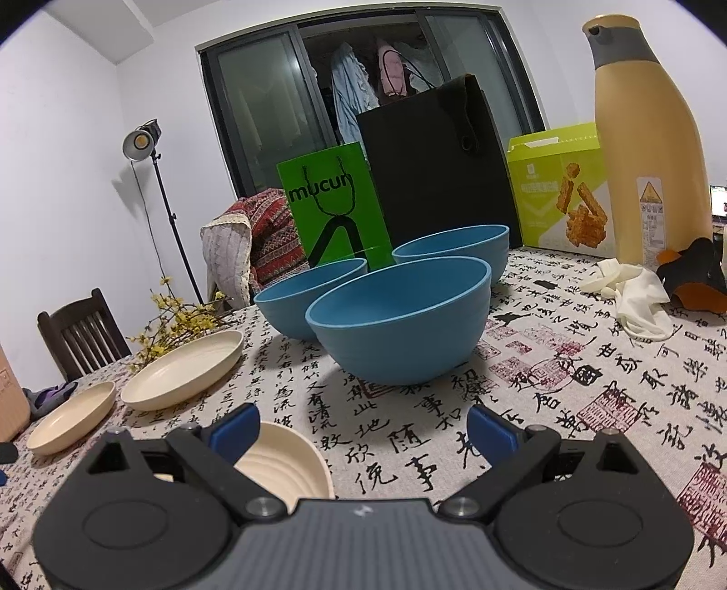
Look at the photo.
[request] Between point (478, 469) and point (197, 263), what's the distance, in mm?
[reply] It comes to 1947 mm.
[request] Tell me the depth offset from point (478, 469) to point (475, 351). Answer in mm.
[reply] Point (475, 351) is 119 mm farther back.
[request] What's the z-distance of point (347, 251) from the camera, in mm?
[reply] It's roughly 671 mm from the lens.
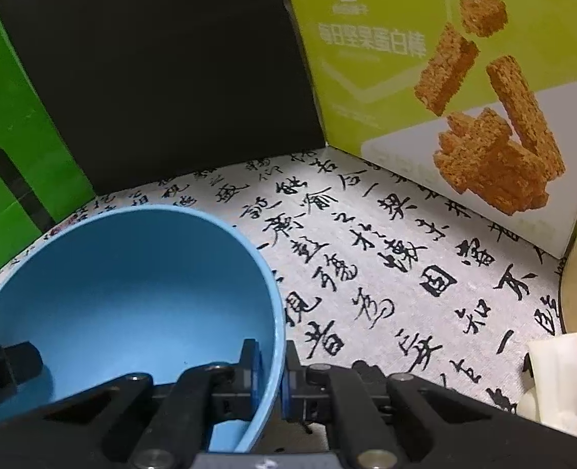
[request] Between point (117, 258) and point (320, 227), what's the distance, in mm?
[reply] It comes to 134 mm.
[request] Tell me the depth offset from point (513, 333) to point (320, 227). Answer in mm.
[reply] Point (320, 227) is 92 mm farther back.
[request] What's the z-distance of point (468, 121) from the camera, in mm?
[reply] It's roughly 190 mm from the lens.
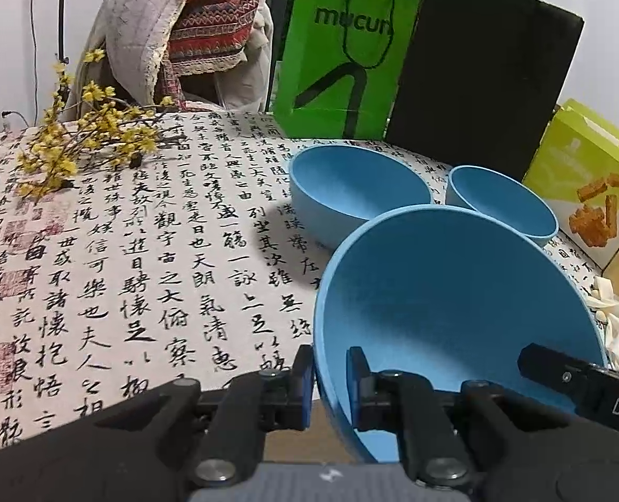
[request] Between point (535, 108) and point (320, 375), what's the distance, in mm?
[reply] It comes to 610 mm.
[request] What's the z-distance of point (320, 375) from the camera, in mm?
[reply] It's roughly 128 mm from the lens.
